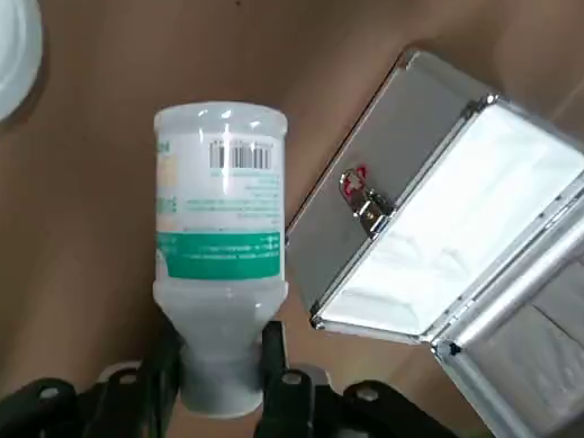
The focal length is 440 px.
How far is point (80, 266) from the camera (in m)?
0.458
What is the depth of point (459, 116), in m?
0.314
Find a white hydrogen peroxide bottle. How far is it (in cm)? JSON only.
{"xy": [219, 285], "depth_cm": 12.9}
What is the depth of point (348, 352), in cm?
67.4
